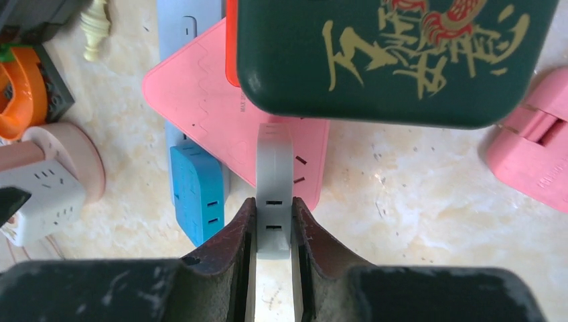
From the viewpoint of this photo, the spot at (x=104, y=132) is 30 centimetres away.
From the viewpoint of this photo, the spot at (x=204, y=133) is 18 centimetres away.
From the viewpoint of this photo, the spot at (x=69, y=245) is 41 centimetres away.
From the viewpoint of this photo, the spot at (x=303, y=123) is 17 centimetres away.
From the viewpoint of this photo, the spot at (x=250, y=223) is 10 centimetres away.
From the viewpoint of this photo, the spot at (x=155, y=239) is 32 centimetres away.
